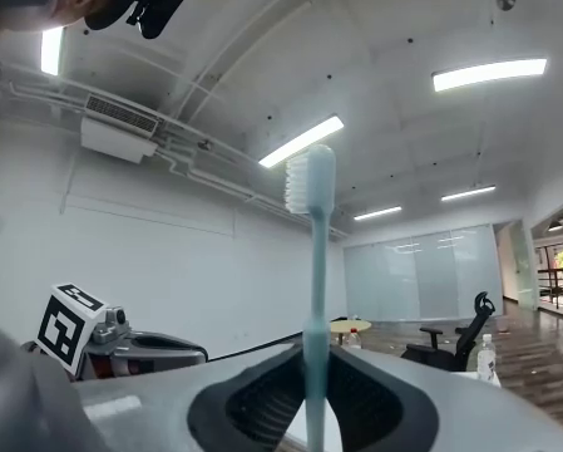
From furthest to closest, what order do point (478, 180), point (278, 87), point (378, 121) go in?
point (478, 180), point (378, 121), point (278, 87)

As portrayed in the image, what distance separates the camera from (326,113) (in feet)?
8.037

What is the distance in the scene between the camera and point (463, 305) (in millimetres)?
2741

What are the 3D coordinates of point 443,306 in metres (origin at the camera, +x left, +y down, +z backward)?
(-3.659, 1.777, -3.057)

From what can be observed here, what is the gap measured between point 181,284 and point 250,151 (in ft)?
7.667

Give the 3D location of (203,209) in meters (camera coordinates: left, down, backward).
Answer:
(1.193, -0.274, -2.905)

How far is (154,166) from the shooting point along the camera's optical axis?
2.508m

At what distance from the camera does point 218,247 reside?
2917 mm

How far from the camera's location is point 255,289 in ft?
10.291

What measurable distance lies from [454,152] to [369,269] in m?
3.450

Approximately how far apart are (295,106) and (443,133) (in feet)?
8.167

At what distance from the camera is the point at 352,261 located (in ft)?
16.320

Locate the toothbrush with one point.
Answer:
[316,263]

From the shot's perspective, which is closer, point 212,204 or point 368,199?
point 212,204

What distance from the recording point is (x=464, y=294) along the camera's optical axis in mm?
2793

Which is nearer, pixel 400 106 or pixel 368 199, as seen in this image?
pixel 400 106

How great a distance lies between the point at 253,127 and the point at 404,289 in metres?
4.664

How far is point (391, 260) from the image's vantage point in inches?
166.73
